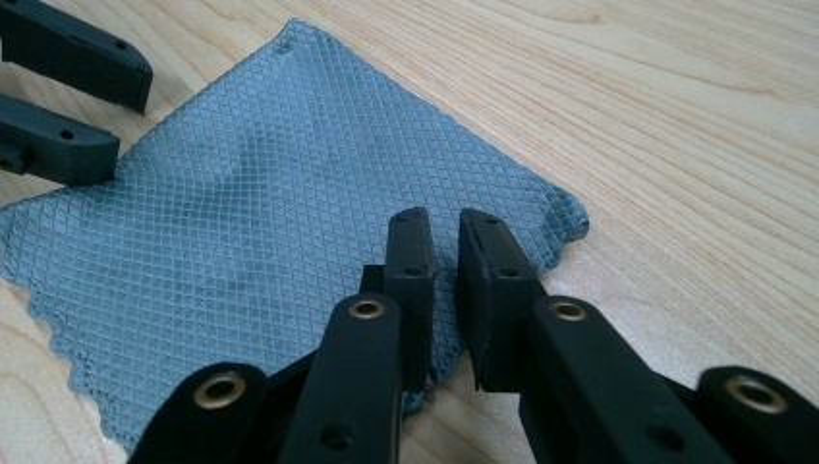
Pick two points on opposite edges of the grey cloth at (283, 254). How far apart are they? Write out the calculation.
Physical size ~ 12.3 cm
Edges: (75, 389), (470, 133)
Size in the image = sqrt((470 - 75)**2 + (389 - 133)**2) = 471 px
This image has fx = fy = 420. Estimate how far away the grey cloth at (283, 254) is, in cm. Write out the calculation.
Distance = focal length * physical size / size in the image = 420 * 12.3 / 471 = 11.0 cm
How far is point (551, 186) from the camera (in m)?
0.108
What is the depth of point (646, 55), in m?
0.155
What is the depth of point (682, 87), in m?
0.146
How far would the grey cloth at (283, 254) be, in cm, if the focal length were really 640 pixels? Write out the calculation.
Distance = focal length * physical size / size in the image = 640 * 12.3 / 471 = 16.7 cm
